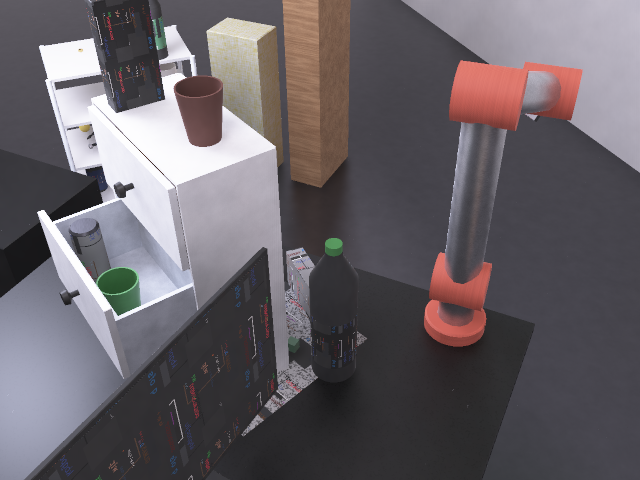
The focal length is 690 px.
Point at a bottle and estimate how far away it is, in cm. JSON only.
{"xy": [333, 314], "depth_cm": 121.0}
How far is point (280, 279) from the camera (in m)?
1.208
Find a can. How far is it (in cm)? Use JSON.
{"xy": [89, 246], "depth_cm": 121.7}
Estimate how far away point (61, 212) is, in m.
2.442
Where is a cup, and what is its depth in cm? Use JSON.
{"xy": [120, 284], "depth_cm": 120.7}
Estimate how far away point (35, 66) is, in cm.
463.6
